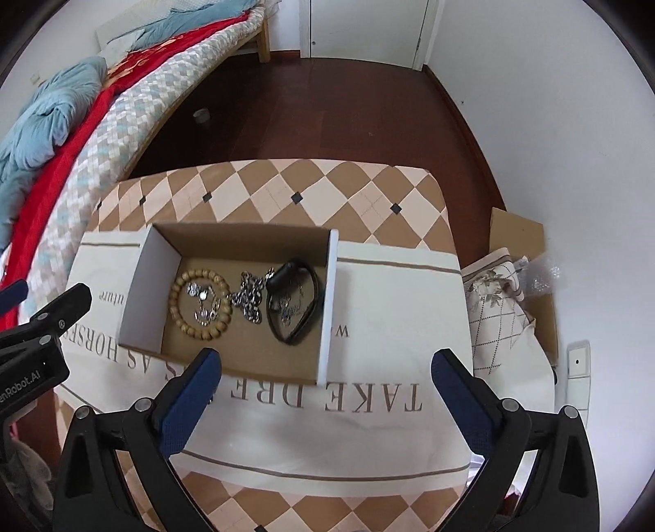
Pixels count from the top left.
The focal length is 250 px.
(1) Distance of pixel (517,203) from the lens? Spell it out.
Solution: seventy centimetres
(2) please estimate depth for pixel (391,445)
Spell it out.
Solution: twenty centimetres
(3) Need the closer of pixel (410,108) and pixel (264,244) to the camera.
Solution: pixel (264,244)
(4) Pixel (383,415) further away than pixel (524,288)?
Solution: no
